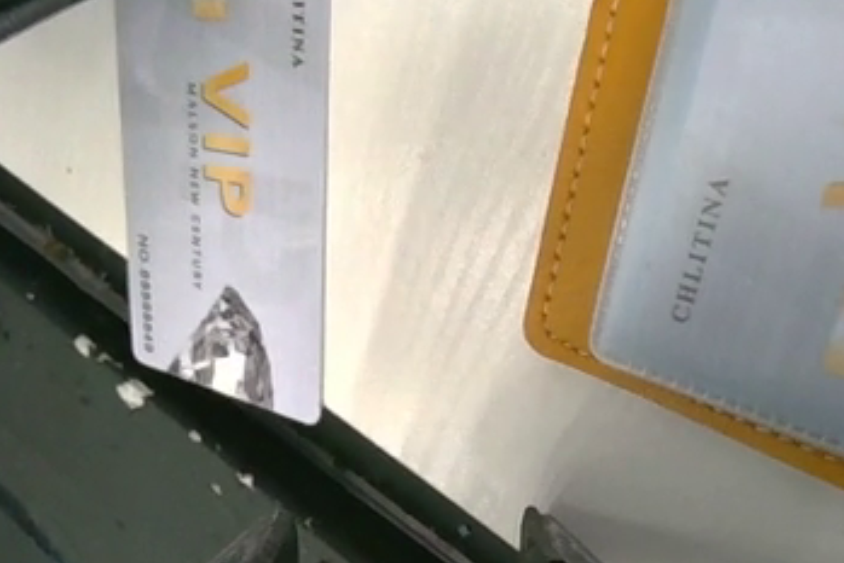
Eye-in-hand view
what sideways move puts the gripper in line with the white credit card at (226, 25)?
1.2in to the left

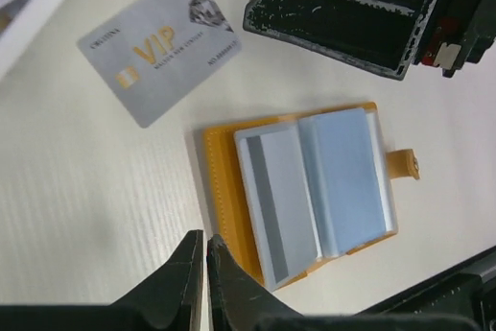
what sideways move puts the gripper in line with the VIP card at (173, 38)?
0.7in to the left

